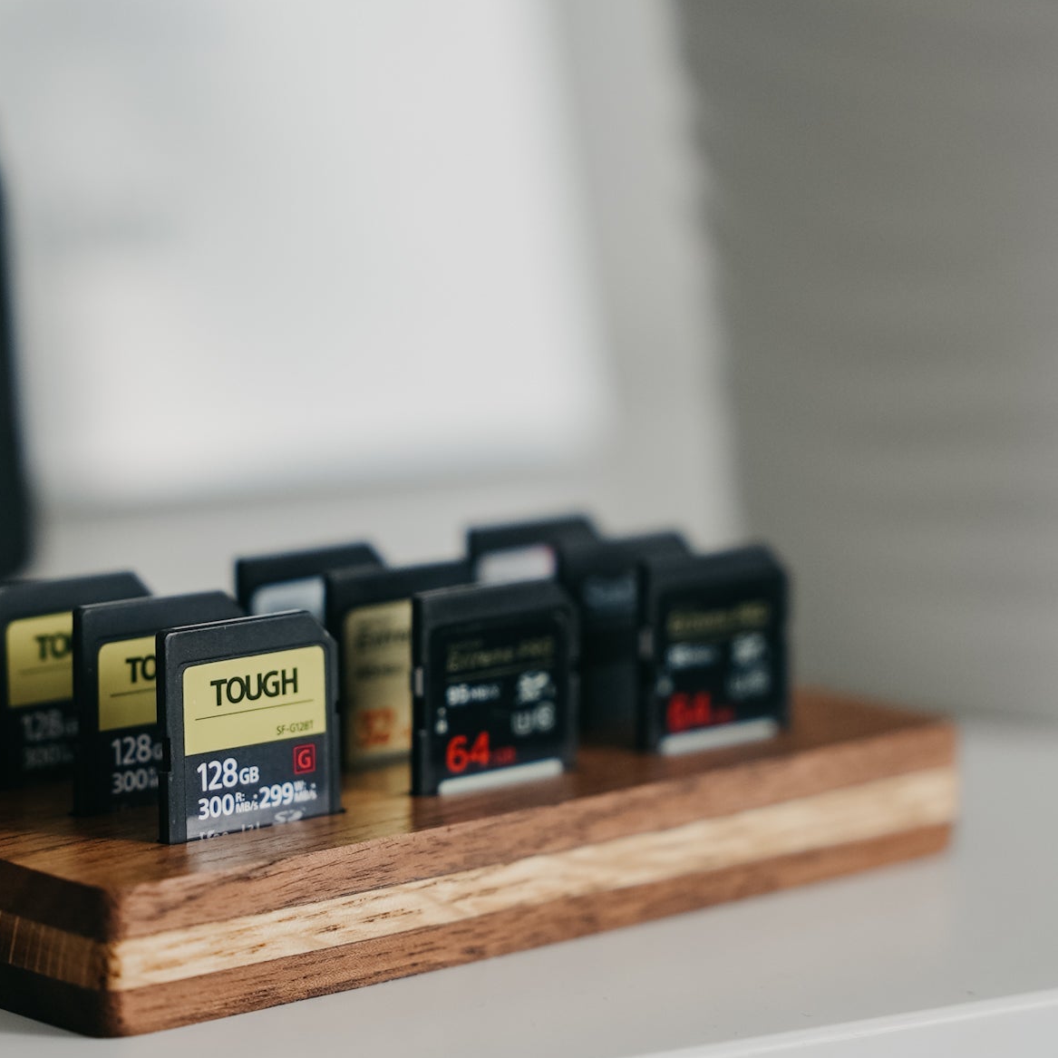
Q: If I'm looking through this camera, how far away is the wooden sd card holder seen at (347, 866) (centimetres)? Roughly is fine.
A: 41 cm, roughly.
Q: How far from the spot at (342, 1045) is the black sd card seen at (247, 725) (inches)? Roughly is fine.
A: approx 2 in
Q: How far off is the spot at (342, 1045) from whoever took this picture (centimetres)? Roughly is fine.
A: I'd say 39 cm.
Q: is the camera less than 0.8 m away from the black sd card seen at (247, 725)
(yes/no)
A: Yes
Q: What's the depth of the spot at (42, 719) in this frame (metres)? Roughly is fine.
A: 0.43 m.
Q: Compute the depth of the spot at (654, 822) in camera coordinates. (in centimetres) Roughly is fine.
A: Roughly 44 cm.
